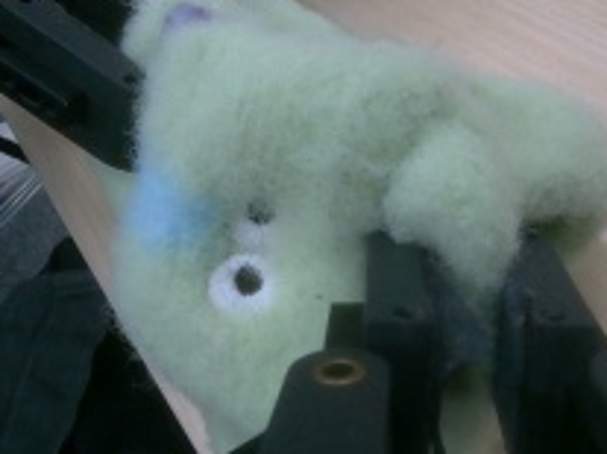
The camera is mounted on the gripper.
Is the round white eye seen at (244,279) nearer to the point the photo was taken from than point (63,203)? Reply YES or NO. YES
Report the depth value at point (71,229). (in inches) approx. 8.7 in
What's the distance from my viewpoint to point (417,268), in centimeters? approx. 8.3 cm
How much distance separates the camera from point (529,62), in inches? approx. 6.3 in
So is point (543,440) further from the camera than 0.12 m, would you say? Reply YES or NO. NO
